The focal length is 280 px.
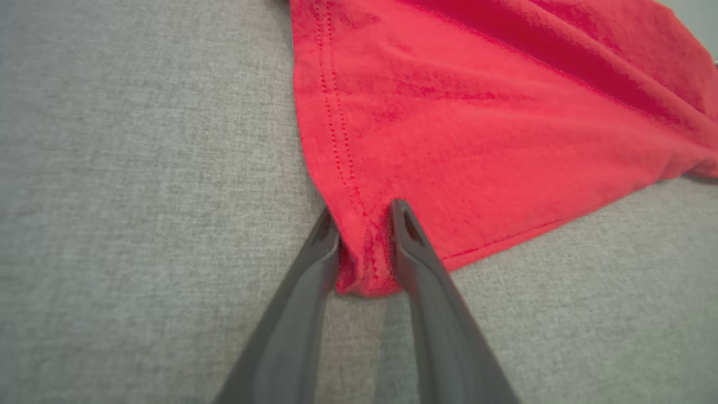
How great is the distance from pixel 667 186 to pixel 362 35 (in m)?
0.19

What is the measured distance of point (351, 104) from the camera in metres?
0.12

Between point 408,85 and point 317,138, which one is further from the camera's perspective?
point 408,85

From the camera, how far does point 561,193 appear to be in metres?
0.12

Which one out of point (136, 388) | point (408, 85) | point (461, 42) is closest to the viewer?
point (136, 388)

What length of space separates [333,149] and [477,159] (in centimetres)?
6.3

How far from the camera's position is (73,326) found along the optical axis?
6.4cm

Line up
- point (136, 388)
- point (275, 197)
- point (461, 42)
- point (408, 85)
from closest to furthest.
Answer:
point (136, 388), point (275, 197), point (408, 85), point (461, 42)

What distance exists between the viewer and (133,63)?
0.11 m

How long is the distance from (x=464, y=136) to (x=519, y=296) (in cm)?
6.7

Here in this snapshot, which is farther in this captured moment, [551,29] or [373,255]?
[551,29]

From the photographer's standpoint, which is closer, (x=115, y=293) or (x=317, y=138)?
(x=115, y=293)

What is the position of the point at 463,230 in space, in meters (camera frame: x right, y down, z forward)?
(0.039, 0.015, 0.103)

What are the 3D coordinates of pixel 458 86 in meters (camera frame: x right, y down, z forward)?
(0.049, -0.052, 0.135)

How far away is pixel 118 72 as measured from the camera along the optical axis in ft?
0.34

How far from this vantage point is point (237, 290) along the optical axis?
0.08 meters

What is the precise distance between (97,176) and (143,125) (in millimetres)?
23

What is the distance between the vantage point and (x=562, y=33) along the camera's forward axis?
0.17 metres

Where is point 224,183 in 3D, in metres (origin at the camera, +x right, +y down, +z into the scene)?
(-0.046, -0.002, 0.091)

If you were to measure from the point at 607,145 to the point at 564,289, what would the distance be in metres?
0.08

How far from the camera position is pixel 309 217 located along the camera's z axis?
9.2cm

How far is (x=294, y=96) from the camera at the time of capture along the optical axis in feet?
0.38

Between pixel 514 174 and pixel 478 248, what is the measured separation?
4.1cm
